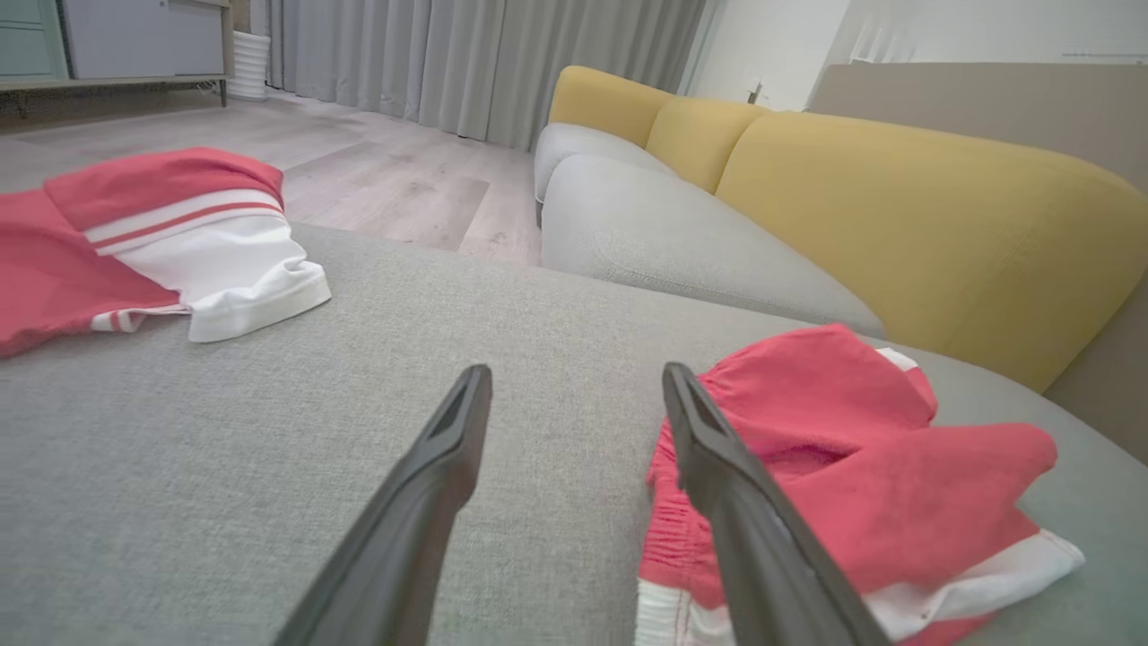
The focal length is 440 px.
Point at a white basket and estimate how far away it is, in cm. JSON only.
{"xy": [253, 46], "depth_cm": 242.1}
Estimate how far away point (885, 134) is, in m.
0.964
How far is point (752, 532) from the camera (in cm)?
6.5
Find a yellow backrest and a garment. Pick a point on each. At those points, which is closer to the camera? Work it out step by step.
Yellow backrest: pixel (978, 234), depth ≈ 69.0 cm
Garment: pixel (149, 234), depth ≈ 23.8 cm
Comparison: 23.8 < 69.0
Closer: garment
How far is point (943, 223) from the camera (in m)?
0.751
